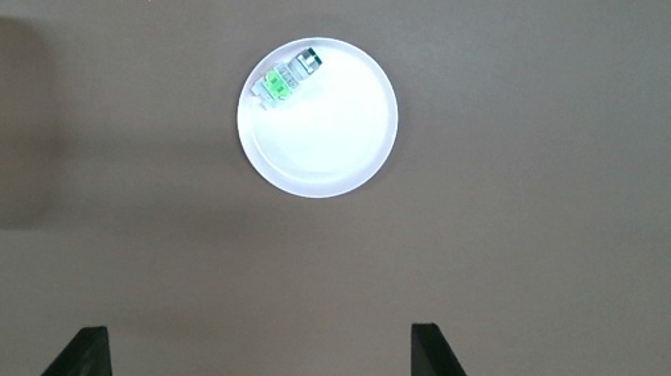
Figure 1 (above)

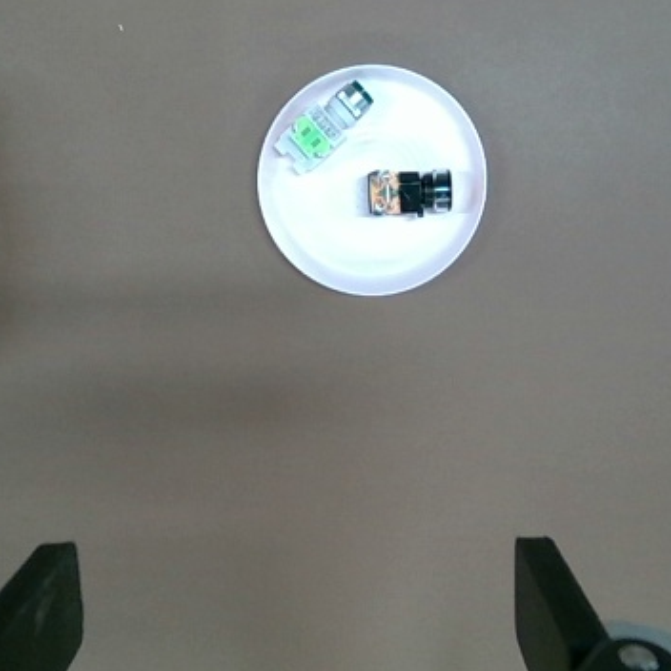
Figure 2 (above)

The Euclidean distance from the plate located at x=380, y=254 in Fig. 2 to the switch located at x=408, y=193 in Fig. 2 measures six centimetres.
